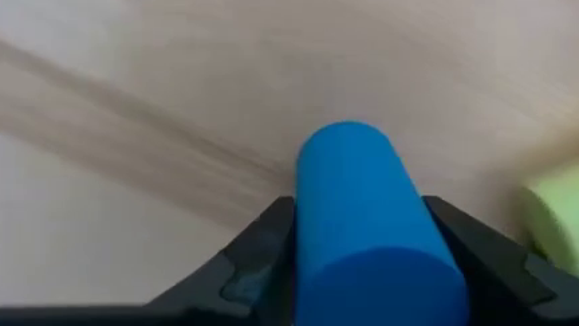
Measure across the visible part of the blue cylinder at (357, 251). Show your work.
Actual size ≈ 2.6 cm
Edges: (298, 251), (448, 251)
Size in pixels = 448 − 298 = 150 px
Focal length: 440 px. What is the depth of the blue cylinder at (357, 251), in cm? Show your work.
Depth = focal length × actual size / size in pixels = 440 × 2.6 / 150 = 7.6 cm
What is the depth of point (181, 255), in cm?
14.0
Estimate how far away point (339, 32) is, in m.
0.115
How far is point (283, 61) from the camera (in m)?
0.117
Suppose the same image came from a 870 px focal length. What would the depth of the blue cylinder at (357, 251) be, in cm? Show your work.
Depth = focal length × actual size / size in pixels = 870 × 2.6 / 150 = 15.1 cm
